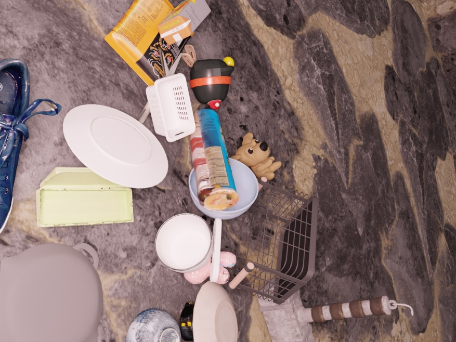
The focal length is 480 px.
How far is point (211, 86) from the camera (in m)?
1.051
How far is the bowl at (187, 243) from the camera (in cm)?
94.3
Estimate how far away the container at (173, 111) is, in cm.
98.9
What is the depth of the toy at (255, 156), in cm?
116.3
